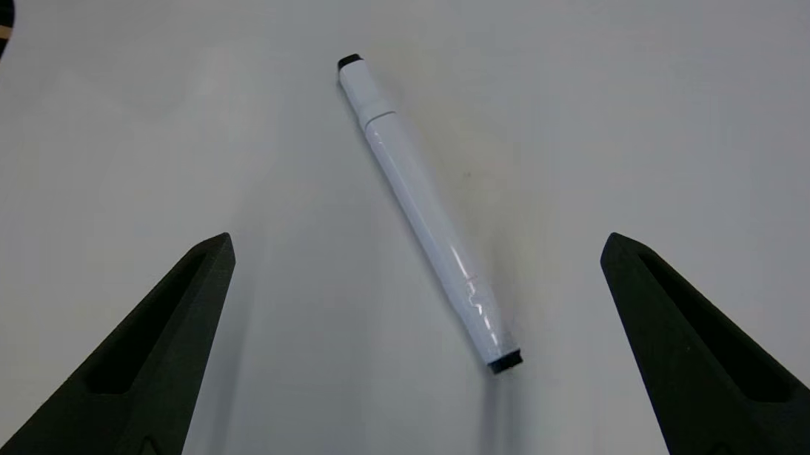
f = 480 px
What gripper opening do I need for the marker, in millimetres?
17
